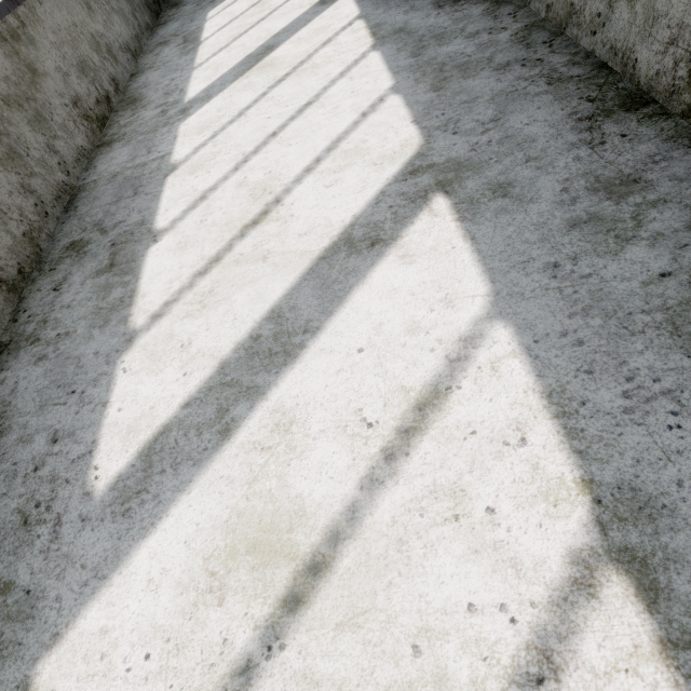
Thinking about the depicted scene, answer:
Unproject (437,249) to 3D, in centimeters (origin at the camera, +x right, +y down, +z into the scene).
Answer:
(38, -39, 142)

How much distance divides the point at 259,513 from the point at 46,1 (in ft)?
14.2

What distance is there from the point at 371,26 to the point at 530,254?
2697 mm

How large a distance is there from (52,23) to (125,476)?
3.82m

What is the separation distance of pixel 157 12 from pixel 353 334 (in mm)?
6289

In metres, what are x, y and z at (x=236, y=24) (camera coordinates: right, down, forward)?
(-1.16, -3.45, 3.71)

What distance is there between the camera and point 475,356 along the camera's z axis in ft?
3.76

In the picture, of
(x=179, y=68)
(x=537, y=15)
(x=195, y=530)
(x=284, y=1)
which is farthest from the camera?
(x=284, y=1)

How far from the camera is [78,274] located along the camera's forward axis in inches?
78.7

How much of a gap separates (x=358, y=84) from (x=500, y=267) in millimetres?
1843

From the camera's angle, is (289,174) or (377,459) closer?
(377,459)

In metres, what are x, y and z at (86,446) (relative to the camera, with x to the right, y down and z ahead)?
(-1.02, 0.40, 1.36)

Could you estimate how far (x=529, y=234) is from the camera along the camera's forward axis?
1343mm

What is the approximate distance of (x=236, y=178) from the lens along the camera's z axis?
2098 millimetres

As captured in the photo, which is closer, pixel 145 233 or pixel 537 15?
pixel 145 233

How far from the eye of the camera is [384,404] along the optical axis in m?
1.14

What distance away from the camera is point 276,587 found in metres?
0.95

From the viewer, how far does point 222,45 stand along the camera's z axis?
346cm

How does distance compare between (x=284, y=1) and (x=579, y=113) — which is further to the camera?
(x=284, y=1)

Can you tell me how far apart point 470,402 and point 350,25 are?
3.40 meters

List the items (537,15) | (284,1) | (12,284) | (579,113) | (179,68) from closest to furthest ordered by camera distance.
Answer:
(579,113) < (12,284) < (537,15) < (179,68) < (284,1)

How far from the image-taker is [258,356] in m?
1.37

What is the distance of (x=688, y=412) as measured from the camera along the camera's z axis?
3.01 feet
